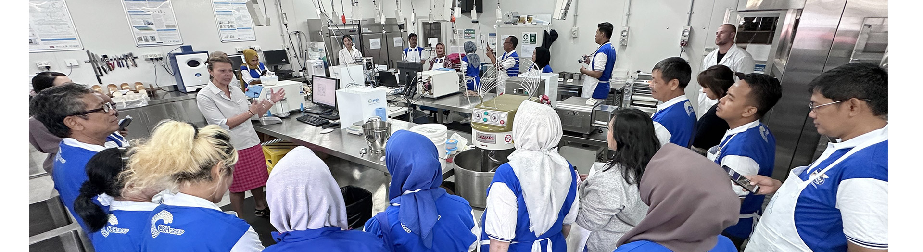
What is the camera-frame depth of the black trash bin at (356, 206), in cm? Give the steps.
Edges: (354, 185), (354, 228)
Real span across the view ~ 31.4 cm
Span in the image = 228 - 185 = 43 px
Focal length ~ 340 px
Distance = focal length * real span / span in the image = 340 * 31.4 / 43 = 248.3 cm
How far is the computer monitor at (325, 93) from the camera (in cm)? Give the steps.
Edges: (327, 76), (327, 106)
Real span across the view ~ 29.3 cm
Span in the image = 106 - 76 = 30 px
Distance = focal length * real span / span in the image = 340 * 29.3 / 30 = 332.1 cm
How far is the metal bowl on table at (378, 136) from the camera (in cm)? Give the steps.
Edges: (376, 116), (376, 154)
Real span across the view ~ 26.6 cm
Span in the image = 154 - 116 = 38 px
Distance = focal length * real span / span in the image = 340 * 26.6 / 38 = 238.0 cm
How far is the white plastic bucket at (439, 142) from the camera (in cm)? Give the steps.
Edges: (412, 126), (448, 169)
Real span across the view ~ 38.4 cm
Span in the image = sqrt((448 - 412)**2 + (169 - 126)**2) = 56 px
Distance = focal length * real span / span in the image = 340 * 38.4 / 56 = 233.1 cm
